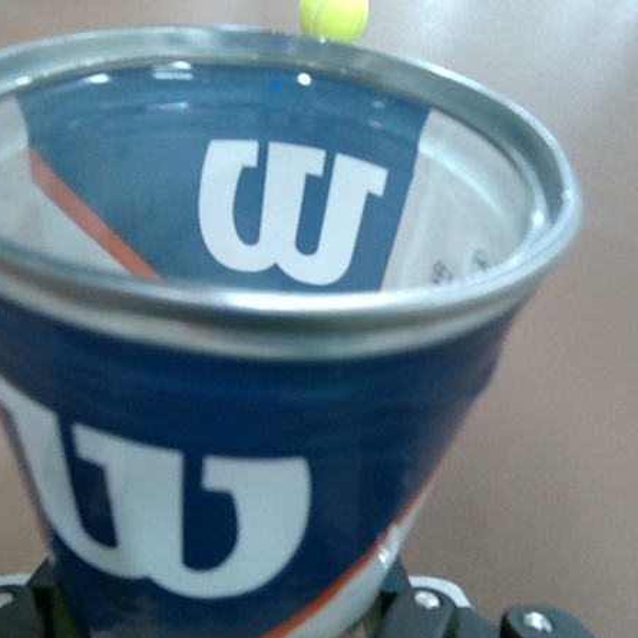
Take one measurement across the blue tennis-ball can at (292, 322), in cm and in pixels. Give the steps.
Physical size ~ 13.7 cm
Endpoints: (179, 28), (387, 568)
Apparent size = sqrt((387 - 179)**2 + (568 - 28)**2) = 579 px
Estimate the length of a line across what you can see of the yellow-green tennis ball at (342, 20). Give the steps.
Physical size ~ 5.6 cm
Endpoints: (301, 20), (366, 20)
Apparent size = 366 - 301 = 65 px
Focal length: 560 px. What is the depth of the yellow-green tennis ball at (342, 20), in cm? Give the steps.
Distance from the camera = focal length * physical size / apparent size = 560 * 5.6 / 65 = 48.2 cm
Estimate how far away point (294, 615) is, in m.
0.103
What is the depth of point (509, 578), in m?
0.245
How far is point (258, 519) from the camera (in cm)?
9.1
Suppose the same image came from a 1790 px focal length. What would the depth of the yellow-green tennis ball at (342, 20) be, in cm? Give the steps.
Distance from the camera = focal length * physical size / apparent size = 1790 * 5.6 / 65 = 154.2 cm
